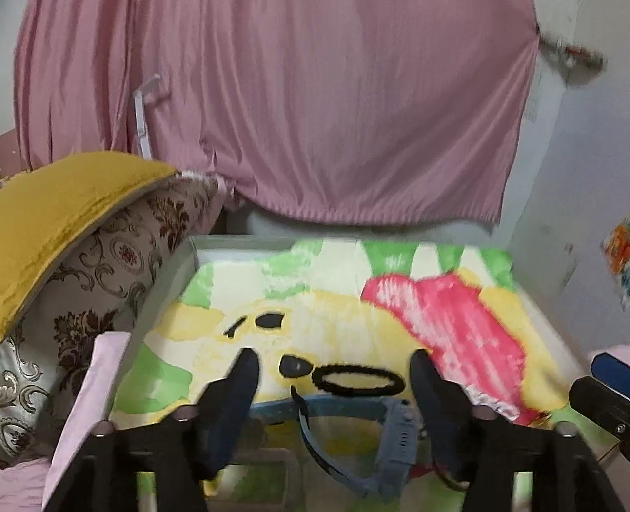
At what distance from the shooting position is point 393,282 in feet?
0.879

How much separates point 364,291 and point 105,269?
0.435m

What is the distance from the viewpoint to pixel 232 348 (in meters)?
0.196

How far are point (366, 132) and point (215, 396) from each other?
1.093 meters

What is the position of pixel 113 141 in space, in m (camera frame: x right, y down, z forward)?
(-0.840, -0.489, 0.979)

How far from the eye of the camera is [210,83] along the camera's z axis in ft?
3.093

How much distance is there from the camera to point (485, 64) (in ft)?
2.710

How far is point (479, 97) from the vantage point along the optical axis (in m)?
0.914

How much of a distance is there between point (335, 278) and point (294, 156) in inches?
37.40

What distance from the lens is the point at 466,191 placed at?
1.154 metres

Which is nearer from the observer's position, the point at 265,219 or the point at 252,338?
the point at 252,338

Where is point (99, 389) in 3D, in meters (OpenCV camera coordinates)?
(-0.147, 0.085, 0.148)

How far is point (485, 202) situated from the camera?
117.3 cm

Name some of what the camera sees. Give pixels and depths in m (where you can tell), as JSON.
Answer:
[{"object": "blue watch", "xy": [396, 435], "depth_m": 0.115}, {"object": "black twisted hair ring", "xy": [360, 380]}, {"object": "pink curtain", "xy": [290, 84], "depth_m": 0.948}, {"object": "tray", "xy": [223, 243], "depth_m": 0.261}]

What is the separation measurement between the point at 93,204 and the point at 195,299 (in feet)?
1.125

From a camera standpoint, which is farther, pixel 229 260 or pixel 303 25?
pixel 303 25

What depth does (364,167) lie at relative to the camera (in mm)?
1116
